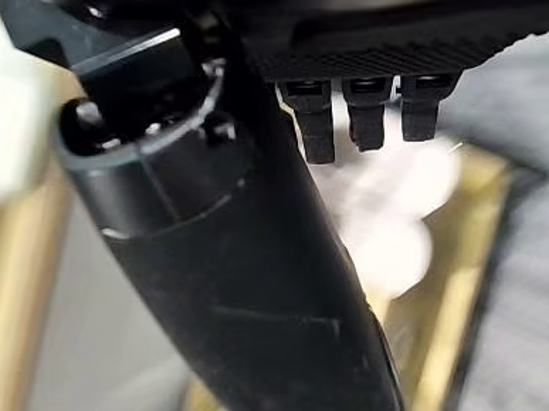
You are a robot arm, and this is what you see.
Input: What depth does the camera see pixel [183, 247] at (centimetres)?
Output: 6.6 centimeters
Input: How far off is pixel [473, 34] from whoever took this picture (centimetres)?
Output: 5.9 centimeters
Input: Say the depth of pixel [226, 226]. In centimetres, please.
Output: 6.5 centimeters
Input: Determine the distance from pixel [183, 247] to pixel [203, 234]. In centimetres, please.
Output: 0.4 centimeters
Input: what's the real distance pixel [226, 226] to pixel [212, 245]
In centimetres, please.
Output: 0.4 centimeters
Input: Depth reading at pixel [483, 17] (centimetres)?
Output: 5.4 centimeters
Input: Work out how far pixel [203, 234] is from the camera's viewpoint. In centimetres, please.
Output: 6.5 centimeters
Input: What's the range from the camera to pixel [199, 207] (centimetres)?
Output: 6.3 centimeters
